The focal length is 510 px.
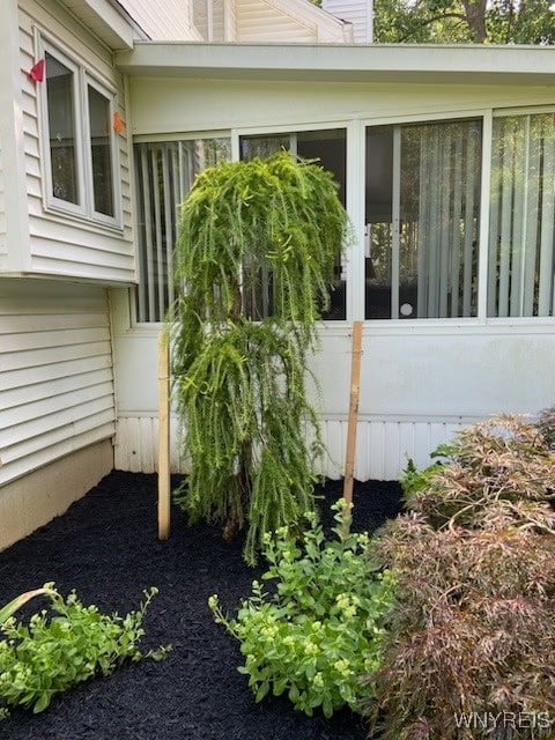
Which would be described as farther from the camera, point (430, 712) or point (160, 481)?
point (160, 481)

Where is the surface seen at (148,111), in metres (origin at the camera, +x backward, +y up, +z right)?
(-3.98, 2.01, -1.00)

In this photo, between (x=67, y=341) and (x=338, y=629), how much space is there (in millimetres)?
2819

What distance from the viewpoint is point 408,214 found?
3824 millimetres

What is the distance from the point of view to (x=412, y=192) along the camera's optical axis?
12.5 ft

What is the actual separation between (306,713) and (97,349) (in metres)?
3.11

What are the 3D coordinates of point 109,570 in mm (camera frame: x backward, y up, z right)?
(-2867, -1126, -945)

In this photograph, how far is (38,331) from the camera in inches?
134

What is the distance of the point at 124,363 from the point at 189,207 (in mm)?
1994

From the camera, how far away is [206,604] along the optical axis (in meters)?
2.53

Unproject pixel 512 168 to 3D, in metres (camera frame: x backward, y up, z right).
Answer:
(-3.67, 1.45, 1.69)

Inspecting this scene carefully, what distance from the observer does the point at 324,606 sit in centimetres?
204

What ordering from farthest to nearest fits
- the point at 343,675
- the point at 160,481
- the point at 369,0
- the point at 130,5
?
the point at 369,0, the point at 130,5, the point at 160,481, the point at 343,675

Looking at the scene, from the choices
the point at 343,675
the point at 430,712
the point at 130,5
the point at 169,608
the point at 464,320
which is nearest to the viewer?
the point at 430,712

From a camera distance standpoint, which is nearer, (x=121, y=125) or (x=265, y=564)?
(x=265, y=564)

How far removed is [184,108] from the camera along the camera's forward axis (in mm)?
3924

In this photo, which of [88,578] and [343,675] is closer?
[343,675]

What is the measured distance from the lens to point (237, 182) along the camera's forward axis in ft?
8.55

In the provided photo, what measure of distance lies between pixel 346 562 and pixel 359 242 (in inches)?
98.2

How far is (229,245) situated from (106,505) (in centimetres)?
225

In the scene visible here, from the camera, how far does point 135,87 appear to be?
13.0 ft

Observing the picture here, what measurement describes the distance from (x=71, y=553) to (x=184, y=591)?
34.3 inches

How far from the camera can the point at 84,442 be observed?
3.92m
